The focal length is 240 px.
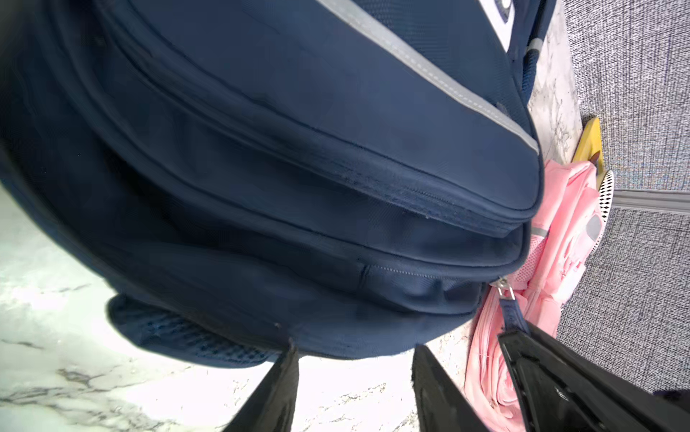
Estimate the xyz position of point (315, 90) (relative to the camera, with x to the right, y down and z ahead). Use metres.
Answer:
(-0.011, -0.040, 0.082)

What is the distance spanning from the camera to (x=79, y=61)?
0.227 feet

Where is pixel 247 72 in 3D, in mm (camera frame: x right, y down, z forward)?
(-31, -42, 74)

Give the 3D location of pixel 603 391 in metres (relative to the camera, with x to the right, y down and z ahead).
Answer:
(0.112, 0.072, 0.106)

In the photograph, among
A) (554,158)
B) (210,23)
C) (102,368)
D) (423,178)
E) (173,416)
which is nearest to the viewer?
(210,23)

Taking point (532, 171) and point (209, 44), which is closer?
point (209, 44)

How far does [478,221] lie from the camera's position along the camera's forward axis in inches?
5.17

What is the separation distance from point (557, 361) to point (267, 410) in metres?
0.140

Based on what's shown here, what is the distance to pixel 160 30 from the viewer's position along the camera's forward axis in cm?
6.8

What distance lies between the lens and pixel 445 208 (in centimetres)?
11.7

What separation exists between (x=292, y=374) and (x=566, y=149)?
64.3 cm

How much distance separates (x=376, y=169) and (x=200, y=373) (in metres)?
0.166

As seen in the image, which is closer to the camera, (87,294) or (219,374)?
(87,294)

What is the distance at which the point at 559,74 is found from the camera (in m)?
0.405

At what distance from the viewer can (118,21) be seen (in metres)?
0.066

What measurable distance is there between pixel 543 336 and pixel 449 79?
0.425 ft

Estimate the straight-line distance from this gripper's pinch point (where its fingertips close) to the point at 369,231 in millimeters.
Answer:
47

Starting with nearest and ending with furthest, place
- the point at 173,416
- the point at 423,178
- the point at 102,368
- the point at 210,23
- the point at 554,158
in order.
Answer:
the point at 210,23 < the point at 423,178 < the point at 102,368 < the point at 173,416 < the point at 554,158

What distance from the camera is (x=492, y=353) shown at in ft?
1.147

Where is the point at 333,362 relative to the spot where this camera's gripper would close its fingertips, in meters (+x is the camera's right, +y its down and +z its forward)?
(-0.014, 0.074, 0.126)

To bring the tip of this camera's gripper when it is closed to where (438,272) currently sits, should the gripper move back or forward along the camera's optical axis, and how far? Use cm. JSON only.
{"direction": "forward", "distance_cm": 2.9}

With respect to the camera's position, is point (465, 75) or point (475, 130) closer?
point (475, 130)

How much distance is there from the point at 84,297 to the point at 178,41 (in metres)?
0.126

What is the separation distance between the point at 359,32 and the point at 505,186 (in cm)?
10.6

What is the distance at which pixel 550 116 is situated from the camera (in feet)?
1.370

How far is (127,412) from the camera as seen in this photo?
136mm

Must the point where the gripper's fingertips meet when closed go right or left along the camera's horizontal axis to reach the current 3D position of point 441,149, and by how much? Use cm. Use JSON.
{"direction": "right", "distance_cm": 4.1}
